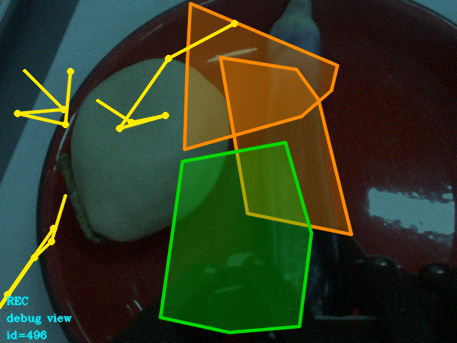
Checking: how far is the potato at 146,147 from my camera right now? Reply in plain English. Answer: 0.183m, roughly.
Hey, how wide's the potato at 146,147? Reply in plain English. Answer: Somewhere near 0.083m.
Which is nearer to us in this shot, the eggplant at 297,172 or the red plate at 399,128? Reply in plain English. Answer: The closer one is the eggplant.
